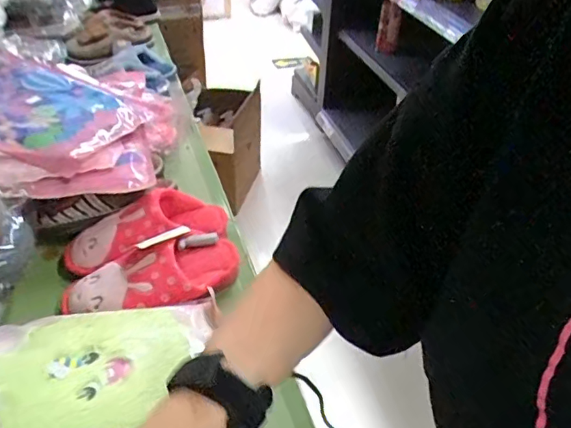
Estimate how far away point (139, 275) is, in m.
0.566
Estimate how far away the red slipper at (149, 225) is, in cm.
64.6
